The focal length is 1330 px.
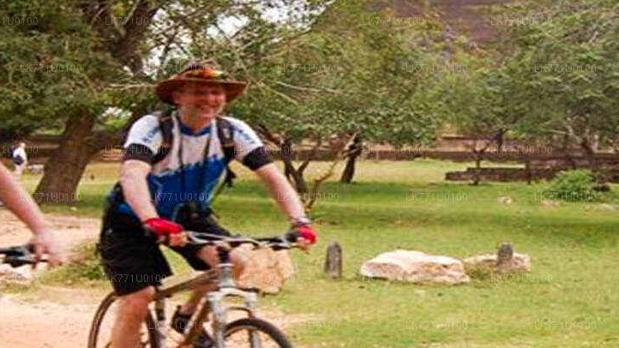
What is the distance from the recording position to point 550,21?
1018 inches

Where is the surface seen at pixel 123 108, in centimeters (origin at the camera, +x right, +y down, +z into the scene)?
(-352, -124, 2552)

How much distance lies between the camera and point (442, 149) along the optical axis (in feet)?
170

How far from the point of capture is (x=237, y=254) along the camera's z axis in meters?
6.09

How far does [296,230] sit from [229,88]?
0.71 meters

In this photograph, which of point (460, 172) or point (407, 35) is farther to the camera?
point (460, 172)

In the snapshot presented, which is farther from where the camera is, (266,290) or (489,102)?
(489,102)

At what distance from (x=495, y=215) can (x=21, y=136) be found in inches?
854

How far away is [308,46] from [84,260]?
1186 centimetres

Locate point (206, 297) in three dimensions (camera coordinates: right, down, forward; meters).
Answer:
(-0.47, 0.56, 6.04)

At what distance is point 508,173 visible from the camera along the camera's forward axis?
137 ft

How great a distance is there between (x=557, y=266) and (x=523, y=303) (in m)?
4.18

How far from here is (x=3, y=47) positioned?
23946 millimetres

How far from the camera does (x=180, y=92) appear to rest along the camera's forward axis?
6.04m

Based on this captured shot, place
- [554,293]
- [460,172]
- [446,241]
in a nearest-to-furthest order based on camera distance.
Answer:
1. [554,293]
2. [446,241]
3. [460,172]

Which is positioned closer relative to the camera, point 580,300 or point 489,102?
point 580,300

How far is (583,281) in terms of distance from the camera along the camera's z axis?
1492cm

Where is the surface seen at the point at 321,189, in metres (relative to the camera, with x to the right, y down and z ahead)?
(0.33, 0.41, 34.76)

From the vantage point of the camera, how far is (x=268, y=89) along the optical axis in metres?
25.4

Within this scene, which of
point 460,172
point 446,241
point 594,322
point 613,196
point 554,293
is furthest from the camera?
point 460,172

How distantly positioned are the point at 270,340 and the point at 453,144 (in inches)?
1843

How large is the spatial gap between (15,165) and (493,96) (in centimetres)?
1461

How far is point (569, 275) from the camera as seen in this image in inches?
615
